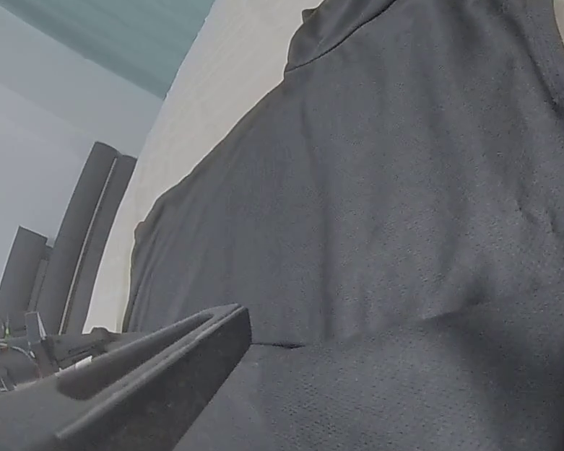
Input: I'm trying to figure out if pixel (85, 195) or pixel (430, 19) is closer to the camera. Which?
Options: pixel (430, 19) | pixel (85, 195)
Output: pixel (430, 19)
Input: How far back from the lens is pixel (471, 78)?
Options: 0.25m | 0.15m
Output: 0.15m
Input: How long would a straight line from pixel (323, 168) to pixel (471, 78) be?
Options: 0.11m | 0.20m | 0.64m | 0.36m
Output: 0.11m
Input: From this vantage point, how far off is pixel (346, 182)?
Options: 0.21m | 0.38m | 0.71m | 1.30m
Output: 0.21m
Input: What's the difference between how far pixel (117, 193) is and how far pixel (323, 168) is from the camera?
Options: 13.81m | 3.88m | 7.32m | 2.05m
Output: 2.05m
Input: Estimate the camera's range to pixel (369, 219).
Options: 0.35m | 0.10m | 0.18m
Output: 0.18m
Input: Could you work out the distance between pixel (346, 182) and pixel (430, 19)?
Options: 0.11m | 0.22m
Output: 0.11m
